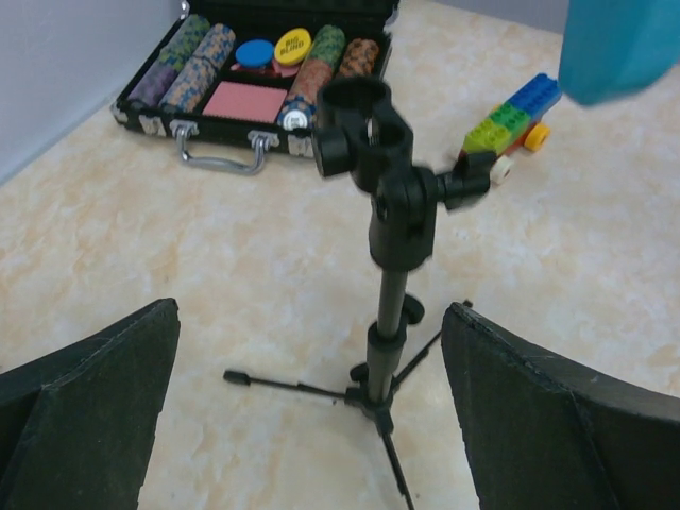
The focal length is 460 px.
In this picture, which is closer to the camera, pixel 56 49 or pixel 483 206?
pixel 483 206

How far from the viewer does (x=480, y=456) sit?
0.116 meters

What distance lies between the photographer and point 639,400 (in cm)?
7.8

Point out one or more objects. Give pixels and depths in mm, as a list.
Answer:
- block train [510, 112]: 472 mm

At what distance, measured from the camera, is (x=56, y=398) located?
0.075 m

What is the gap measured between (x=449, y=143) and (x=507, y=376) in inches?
17.75

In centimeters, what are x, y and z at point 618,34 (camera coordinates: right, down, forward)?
(5.4, -4.2, 9.2)

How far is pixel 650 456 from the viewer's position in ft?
0.199

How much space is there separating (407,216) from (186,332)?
31.5 cm

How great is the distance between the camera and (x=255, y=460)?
34.4 cm

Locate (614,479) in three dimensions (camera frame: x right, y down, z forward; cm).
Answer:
(3.9, 3.2, 6.7)

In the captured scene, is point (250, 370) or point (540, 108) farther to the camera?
point (540, 108)

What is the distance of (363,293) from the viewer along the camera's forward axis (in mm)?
419

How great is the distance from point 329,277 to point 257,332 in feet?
0.273

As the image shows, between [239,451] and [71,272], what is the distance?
0.826ft

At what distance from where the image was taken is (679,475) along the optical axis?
0.186 ft

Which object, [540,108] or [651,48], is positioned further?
[540,108]

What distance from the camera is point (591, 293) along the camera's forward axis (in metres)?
0.413
